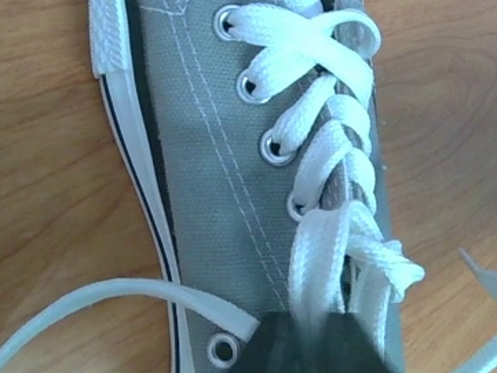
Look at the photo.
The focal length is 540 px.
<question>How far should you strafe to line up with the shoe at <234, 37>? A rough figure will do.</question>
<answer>Left by 2 centimetres</answer>
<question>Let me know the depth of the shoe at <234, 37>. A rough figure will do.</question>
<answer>13 centimetres</answer>
